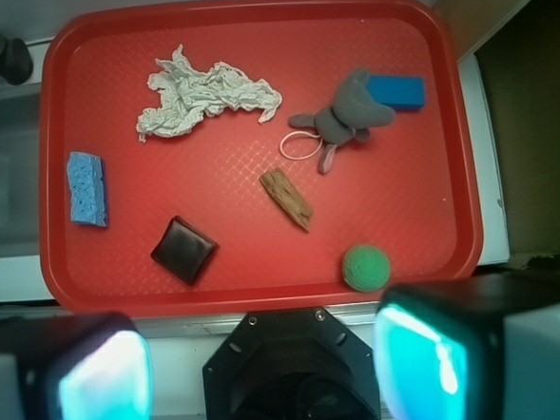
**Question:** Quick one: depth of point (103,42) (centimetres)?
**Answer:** approx. 30 cm

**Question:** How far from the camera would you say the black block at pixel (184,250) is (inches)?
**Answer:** approx. 10 in

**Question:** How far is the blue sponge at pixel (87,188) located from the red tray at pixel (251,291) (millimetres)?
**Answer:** approx. 171 mm

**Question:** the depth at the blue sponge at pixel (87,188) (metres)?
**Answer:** approx. 0.26 m

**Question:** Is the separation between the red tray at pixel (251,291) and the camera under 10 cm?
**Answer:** no

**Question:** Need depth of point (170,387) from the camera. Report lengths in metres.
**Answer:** approx. 0.27 m

